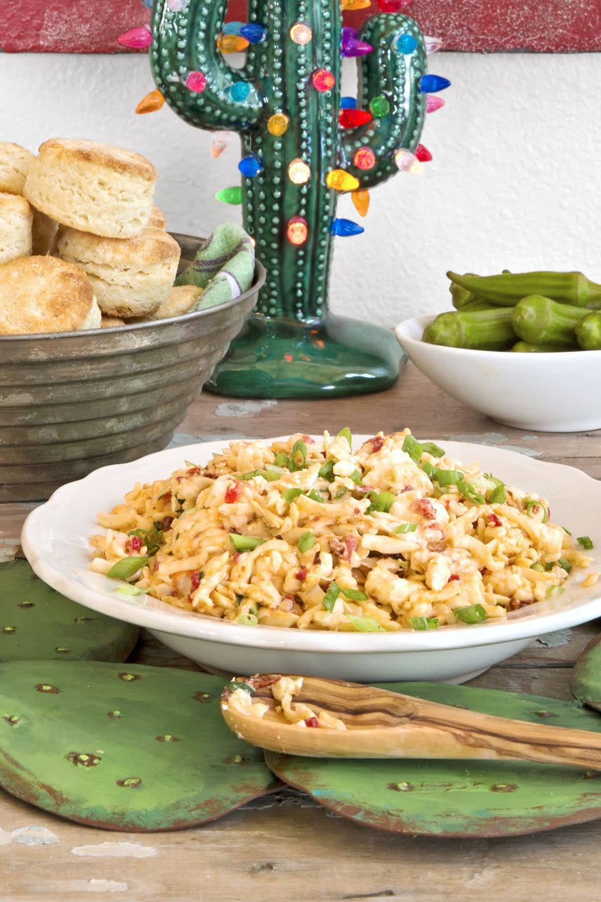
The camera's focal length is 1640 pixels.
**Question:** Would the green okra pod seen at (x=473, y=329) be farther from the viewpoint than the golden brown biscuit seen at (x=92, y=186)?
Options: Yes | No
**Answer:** Yes

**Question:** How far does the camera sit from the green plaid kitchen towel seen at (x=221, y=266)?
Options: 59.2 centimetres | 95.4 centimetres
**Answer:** 95.4 centimetres

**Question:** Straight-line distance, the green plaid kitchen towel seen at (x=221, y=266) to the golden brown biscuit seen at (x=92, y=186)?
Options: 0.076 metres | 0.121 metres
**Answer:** 0.121 metres

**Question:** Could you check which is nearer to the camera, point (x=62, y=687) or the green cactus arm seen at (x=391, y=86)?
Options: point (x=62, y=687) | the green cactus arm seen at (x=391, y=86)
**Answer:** point (x=62, y=687)

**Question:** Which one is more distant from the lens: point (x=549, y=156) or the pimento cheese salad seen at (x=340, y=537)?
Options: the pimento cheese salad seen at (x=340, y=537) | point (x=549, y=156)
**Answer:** point (x=549, y=156)

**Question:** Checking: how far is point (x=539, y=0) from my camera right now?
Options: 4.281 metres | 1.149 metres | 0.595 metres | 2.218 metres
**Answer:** 1.149 metres

